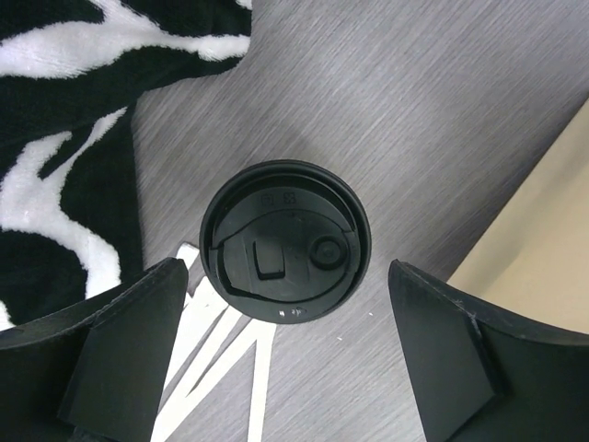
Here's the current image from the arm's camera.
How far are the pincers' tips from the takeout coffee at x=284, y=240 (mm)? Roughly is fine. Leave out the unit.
25
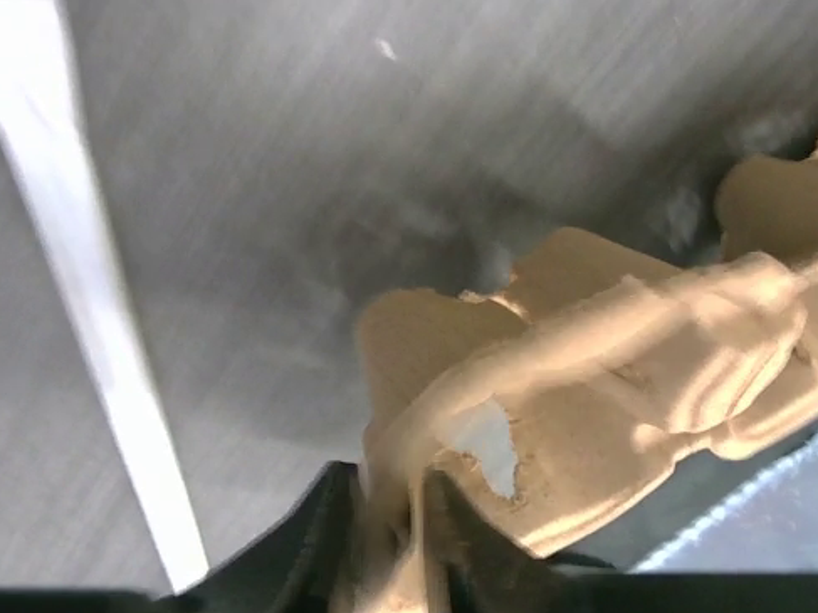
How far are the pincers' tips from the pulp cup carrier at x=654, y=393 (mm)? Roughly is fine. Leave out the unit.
61
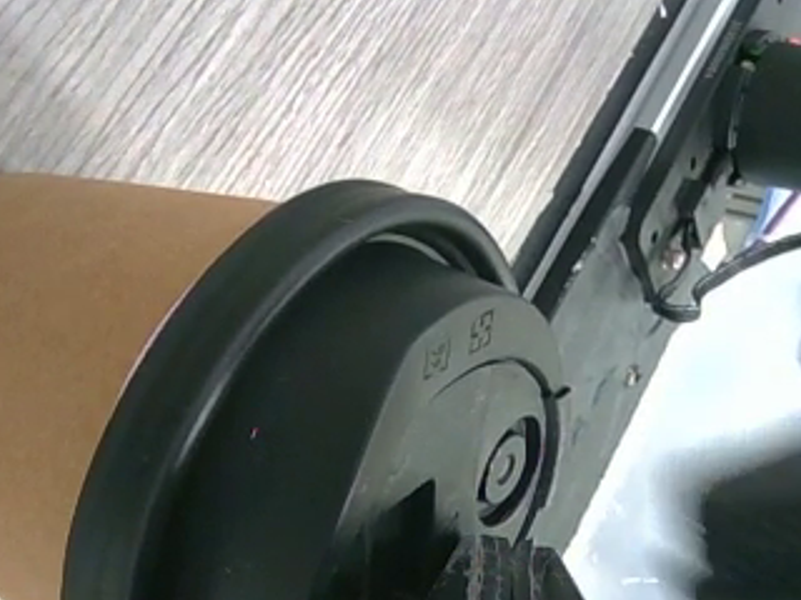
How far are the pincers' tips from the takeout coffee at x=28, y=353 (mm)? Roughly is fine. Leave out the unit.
71
